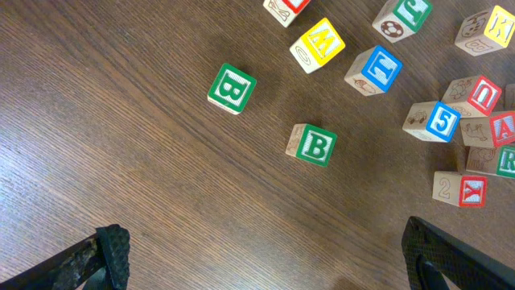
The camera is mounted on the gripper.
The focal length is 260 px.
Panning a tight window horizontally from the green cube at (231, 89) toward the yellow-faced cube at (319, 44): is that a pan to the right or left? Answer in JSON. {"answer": "right"}
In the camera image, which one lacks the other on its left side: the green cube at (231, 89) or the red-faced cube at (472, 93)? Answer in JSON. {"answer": "the green cube"}
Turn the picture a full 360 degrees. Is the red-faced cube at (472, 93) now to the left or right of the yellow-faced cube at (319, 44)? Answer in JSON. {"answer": "right"}
